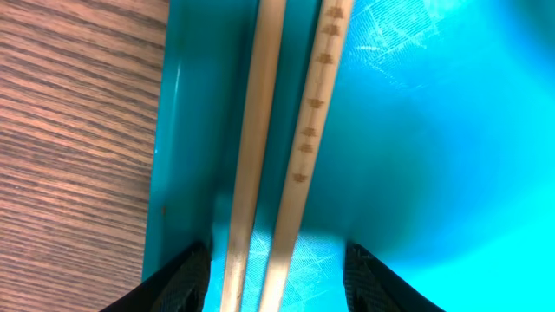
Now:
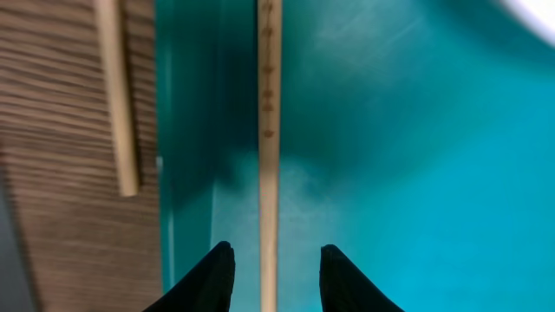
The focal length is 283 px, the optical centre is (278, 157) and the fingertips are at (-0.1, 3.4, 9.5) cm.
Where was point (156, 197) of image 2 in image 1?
[143, 224]
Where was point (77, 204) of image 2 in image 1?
[52, 223]
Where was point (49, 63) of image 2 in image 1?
[34, 60]
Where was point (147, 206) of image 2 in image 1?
[131, 233]
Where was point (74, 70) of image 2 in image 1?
[59, 70]
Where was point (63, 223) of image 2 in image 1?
[33, 240]
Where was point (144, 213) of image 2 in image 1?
[125, 241]
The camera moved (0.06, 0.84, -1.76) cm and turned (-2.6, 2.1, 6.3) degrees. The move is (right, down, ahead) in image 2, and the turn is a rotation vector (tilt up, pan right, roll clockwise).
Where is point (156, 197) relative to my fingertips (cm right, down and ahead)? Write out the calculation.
In image 1: (143, 224)
Lens distortion: small
Corrected for the turn = (143, 224) rotated by (2.6, -2.1, -6.3) degrees = (139, 227)
Shift in y = 227 - 197 = 30 px
Pixels from centre = 227 - 157 = 70 px
Depth = (focal length · move down - pixels from centre · move ahead) / shift = (283 · 0.84 - 70 · (-1.76)) / 30 = (237.72 - (-123.2)) / 30 = 360.92 / 30 = 12.0 cm
Right of the camera = (x - centre x) · depth / focal length = (156 - 278) · 12.0 / 283 = -5.2 cm
Down from the camera = (y - centre y) · depth / focal length = (197 - 157) · 12.0 / 283 = 1.7 cm
Offset = (right, down, depth) - fingertips = (-5.2, 1.7, 12.0) - (-0.1, 3.4, 9.5) = (-5.1, -1.7, 2.5) cm
Would the fingertips close on that exact spot? no
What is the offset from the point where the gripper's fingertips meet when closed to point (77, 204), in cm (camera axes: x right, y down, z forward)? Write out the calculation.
In image 1: (52, 223)
Lens distortion: small
Corrected for the turn = (52, 223) rotated by (2.6, -2.1, -6.3) degrees = (45, 237)
Shift in y = 237 - 204 = 33 px
Pixels from centre = 237 - 157 = 80 px
Depth = (focal length · move down - pixels from centre · move ahead) / shift = (283 · 0.84 - 80 · (-1.76)) / 33 = (237.72 - (-140.8)) / 33 = 378.52 / 33 = 11.5 cm
Right of the camera = (x - centre x) · depth / focal length = (77 - 278) · 11.5 / 283 = -8.2 cm
Down from the camera = (y - centre y) · depth / focal length = (204 - 157) · 11.5 / 283 = 1.9 cm
Offset = (right, down, depth) - fingertips = (-8.2, 1.9, 11.5) - (-0.1, 3.4, 9.5) = (-8.1, -1.5, 2.0) cm
Would the fingertips close on that exact spot? no
